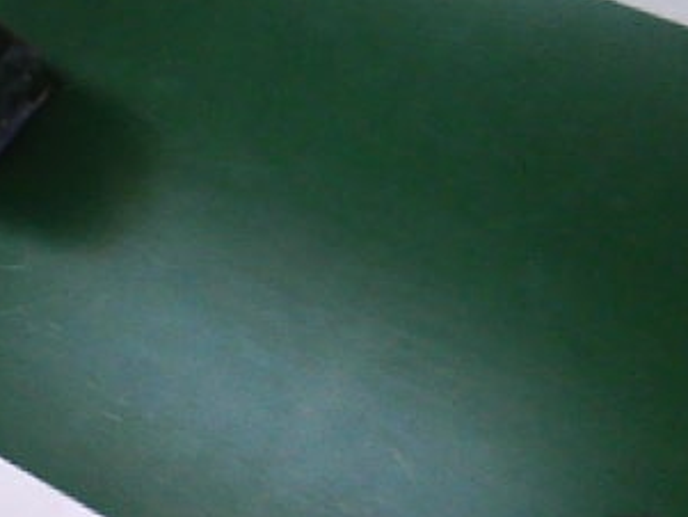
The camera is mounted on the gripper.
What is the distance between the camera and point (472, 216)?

0.241 metres

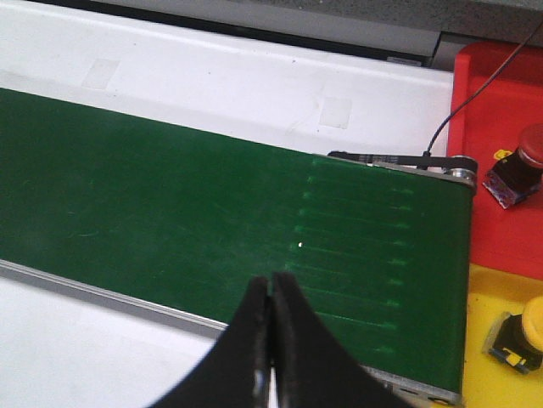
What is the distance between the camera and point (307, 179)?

0.326 metres

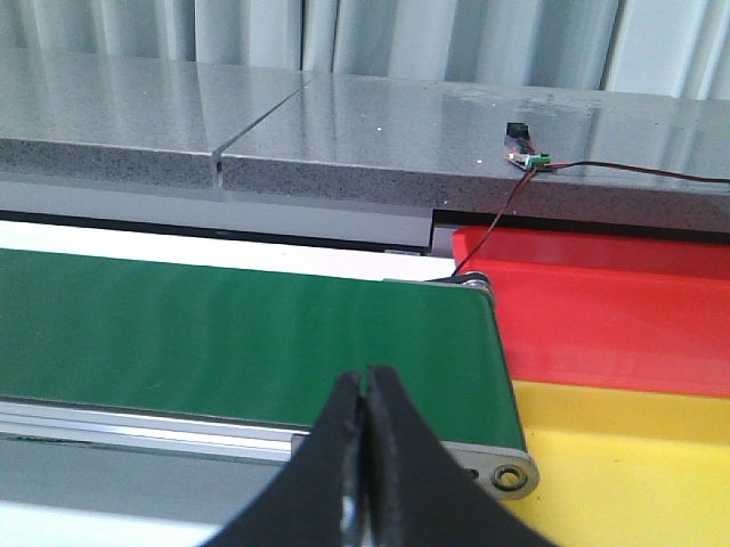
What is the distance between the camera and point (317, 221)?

0.606 metres

